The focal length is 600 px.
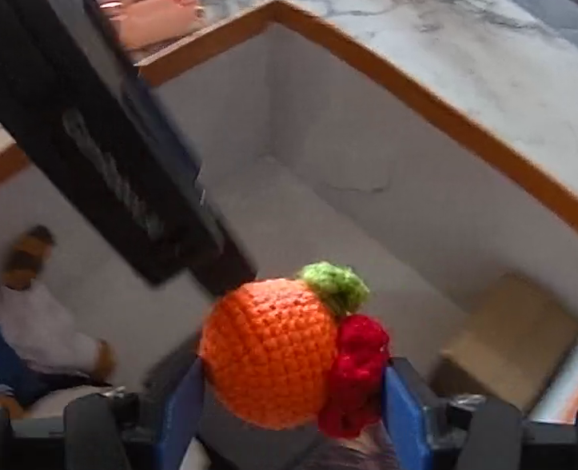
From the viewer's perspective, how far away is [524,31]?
499 millimetres

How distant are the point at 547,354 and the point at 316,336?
0.542 feet

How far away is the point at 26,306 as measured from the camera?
0.794 feet

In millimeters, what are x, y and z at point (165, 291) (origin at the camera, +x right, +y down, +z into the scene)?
(-67, 30, 318)

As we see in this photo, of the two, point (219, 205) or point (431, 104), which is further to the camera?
point (219, 205)

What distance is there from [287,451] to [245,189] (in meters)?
0.158

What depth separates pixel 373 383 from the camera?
124mm

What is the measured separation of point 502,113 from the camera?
43.1 cm

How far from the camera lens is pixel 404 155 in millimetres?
294

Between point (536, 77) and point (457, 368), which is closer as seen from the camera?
point (457, 368)

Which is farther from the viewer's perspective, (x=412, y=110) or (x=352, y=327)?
(x=412, y=110)

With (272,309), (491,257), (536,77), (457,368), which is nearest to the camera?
(272,309)

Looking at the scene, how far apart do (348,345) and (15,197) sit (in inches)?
6.97

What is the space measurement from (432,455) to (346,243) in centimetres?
25.7

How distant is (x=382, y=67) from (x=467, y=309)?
142mm

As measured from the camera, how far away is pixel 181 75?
276 mm

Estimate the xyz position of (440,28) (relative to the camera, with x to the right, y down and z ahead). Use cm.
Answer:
(13.0, -17.8, 48.4)

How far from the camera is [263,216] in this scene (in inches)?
13.83

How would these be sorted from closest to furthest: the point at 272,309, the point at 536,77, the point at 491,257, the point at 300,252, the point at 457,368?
the point at 272,309, the point at 457,368, the point at 491,257, the point at 300,252, the point at 536,77

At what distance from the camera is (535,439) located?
0.084 metres

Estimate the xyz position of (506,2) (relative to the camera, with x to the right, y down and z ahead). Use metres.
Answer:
(0.211, -0.226, 0.527)

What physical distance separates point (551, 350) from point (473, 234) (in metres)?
0.071

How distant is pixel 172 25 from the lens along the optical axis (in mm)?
428
